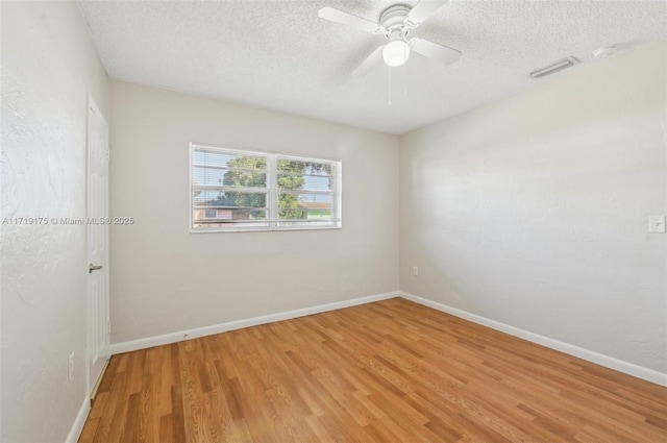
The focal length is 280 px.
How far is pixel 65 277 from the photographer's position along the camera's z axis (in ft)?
4.89

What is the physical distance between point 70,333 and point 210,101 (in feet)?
7.95

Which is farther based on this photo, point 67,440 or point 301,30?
point 301,30

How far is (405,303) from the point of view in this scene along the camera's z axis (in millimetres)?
4094

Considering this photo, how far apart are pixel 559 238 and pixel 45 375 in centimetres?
374

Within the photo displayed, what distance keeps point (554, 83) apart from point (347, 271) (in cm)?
307

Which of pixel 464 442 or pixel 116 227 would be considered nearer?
pixel 464 442

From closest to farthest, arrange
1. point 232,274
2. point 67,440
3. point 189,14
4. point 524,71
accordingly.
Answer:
1. point 67,440
2. point 189,14
3. point 524,71
4. point 232,274

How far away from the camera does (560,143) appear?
2.65 m

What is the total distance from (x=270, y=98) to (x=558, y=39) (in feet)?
8.31

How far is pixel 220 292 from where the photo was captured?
121 inches

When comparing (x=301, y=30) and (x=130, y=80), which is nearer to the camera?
(x=301, y=30)

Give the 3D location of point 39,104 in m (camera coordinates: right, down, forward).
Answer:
(-1.26, -0.50, 1.21)

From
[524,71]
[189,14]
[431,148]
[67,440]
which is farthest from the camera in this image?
[431,148]

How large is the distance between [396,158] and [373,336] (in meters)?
2.74

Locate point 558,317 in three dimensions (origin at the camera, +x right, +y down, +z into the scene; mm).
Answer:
(2131, 910, 2670)

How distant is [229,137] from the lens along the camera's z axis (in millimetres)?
3145

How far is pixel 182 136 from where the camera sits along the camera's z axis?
2906 millimetres

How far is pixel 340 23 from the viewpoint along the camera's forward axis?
1737 mm

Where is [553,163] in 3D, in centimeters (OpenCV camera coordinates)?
(211, -56, 270)

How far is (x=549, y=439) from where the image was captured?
5.22ft

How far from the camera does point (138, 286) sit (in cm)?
269

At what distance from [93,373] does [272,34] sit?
274 centimetres
